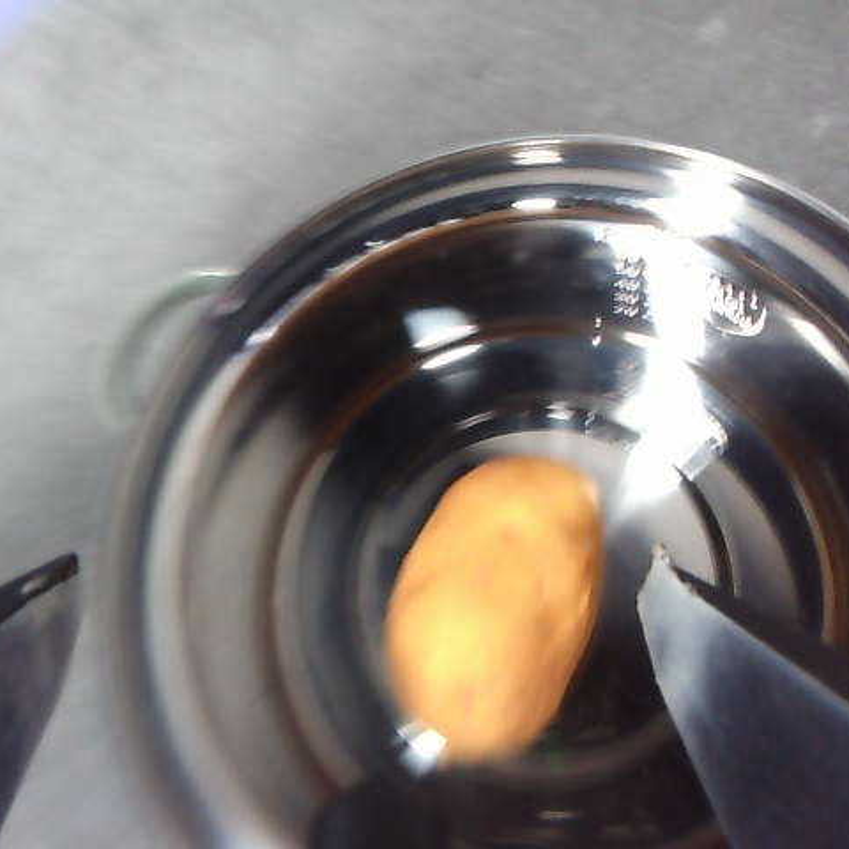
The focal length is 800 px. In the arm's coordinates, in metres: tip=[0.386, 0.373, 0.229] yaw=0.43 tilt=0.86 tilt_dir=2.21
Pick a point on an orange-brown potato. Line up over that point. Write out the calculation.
Orange-brown potato: at (494, 604)
Spot straight below the gripper: (448, 677)
Offset right in the image ≈ 0.015 m
Offset up in the image ≈ 0.018 m
Image right, in the arm's axes = (cos(yaw), sin(yaw)) = (cos(0.43), sin(0.43)) = (0.909, 0.417)
Image up, in the arm's axes = (-sin(yaw), cos(yaw)) = (-0.417, 0.909)
Move = offset right × image right + offset up × image up = 0.015 × (0.909, 0.417) + 0.018 × (-0.417, 0.909) = (0.006, 0.023) m
Goal = tip + move = (0.386, 0.373) + (0.006, 0.023) = (0.392, 0.396) m
Length of the move = √(0.006² + 0.023²) = 0.024 m
Lined up to begin with (within 0.02 m)? 0.024 ≥ 0.02, so no
